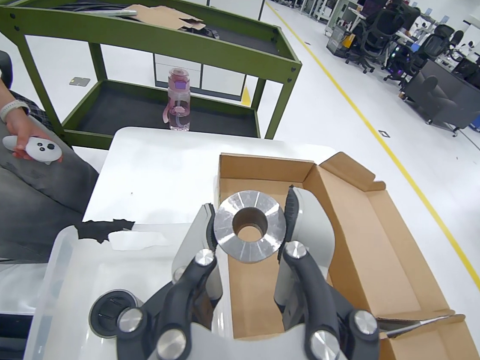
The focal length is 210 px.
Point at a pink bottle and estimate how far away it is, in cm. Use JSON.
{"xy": [177, 110], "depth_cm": 74.0}
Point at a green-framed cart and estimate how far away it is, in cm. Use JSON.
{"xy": [139, 102], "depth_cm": 84.2}
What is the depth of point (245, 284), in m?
0.34
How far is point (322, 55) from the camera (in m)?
3.40
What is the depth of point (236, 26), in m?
0.69
